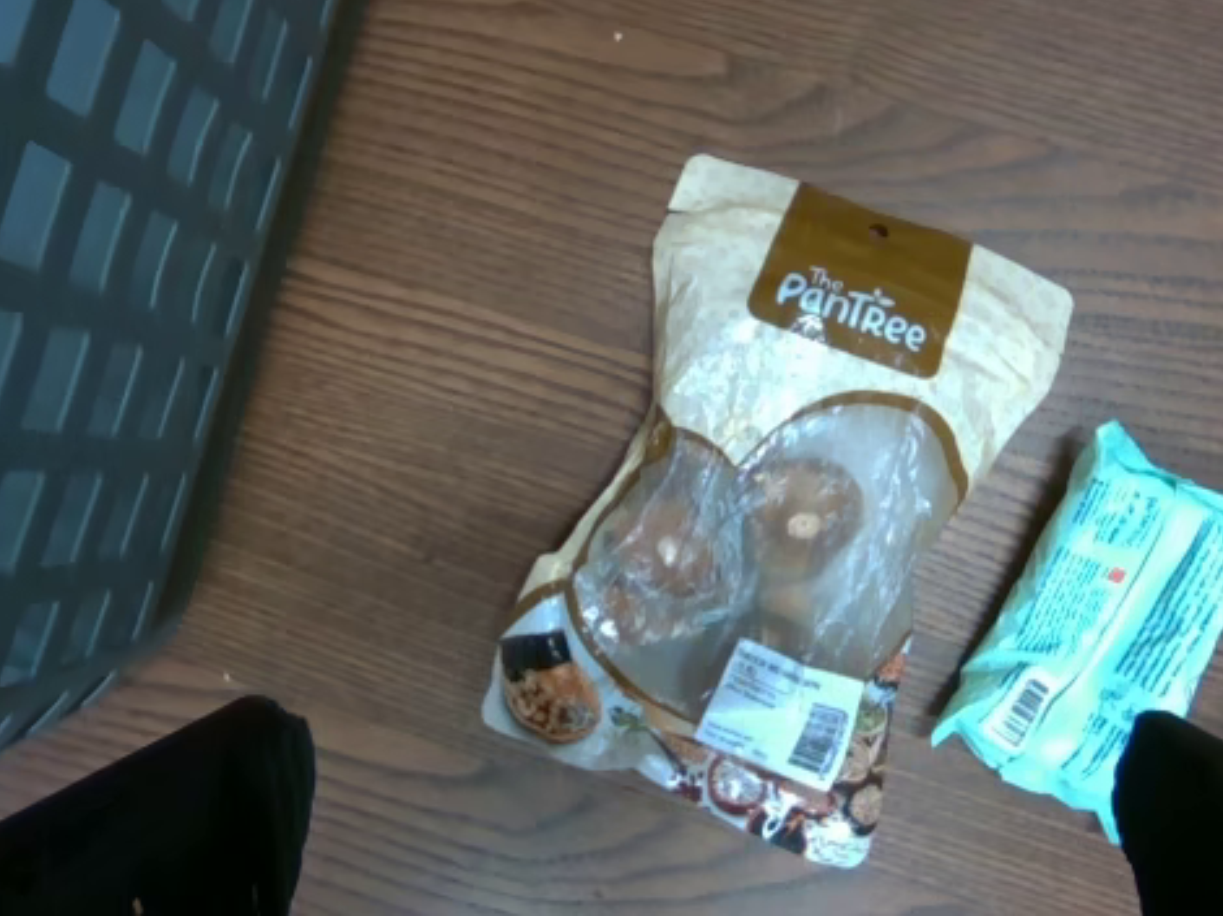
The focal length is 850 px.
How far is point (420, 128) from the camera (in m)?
0.327
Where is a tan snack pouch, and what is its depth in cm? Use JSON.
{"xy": [698, 659], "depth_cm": 28.3}
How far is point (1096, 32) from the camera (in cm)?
32.6
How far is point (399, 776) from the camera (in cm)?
31.4
